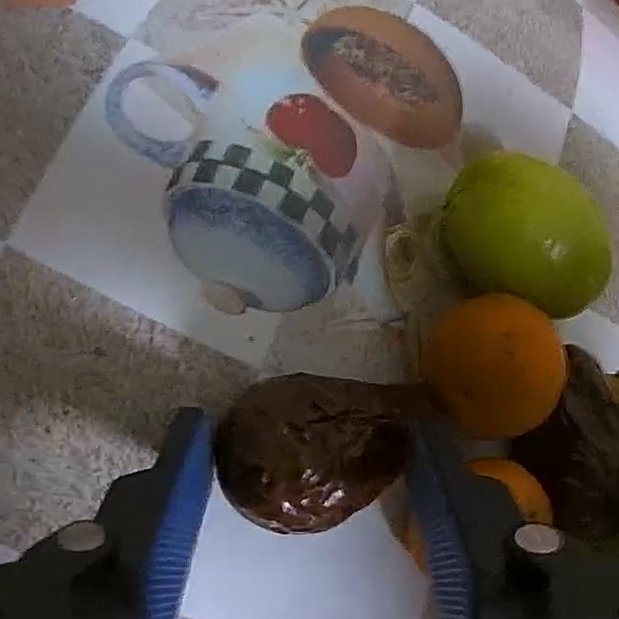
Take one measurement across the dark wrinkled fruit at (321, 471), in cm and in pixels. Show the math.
Real size ≈ 3.2 cm
Edge pixels: (316, 533), (330, 377)
Size in the image = √((330 − 316)² + (533 − 377)²) = 157 px
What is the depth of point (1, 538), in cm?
10.5
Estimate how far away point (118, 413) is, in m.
0.121
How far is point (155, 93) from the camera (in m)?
0.139
